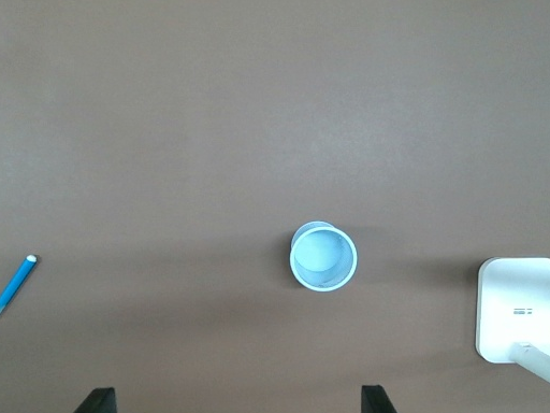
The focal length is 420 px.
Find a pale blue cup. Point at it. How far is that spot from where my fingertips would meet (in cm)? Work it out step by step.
Where the fingertips would meet: pixel (239, 393), depth ≈ 16.4 cm
Pale blue cup: pixel (322, 255), depth ≈ 64.8 cm
Ahead = object depth - fingertip depth = 64.8 - 16.4 = 48.4 cm
Right of the fingertips ≈ 9.8 cm
Down from the fingertips ≈ -3.8 cm
Distance = sqrt(ahead^2 + right^2 + down^2) = sqrt(48.4^2 + 9.8^2 + (-3.8)^2) = 49.5 cm
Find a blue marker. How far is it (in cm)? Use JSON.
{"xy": [11, 287], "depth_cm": 68.0}
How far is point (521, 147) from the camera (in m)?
0.62
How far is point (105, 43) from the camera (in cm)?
63.2
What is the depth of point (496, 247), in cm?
64.2
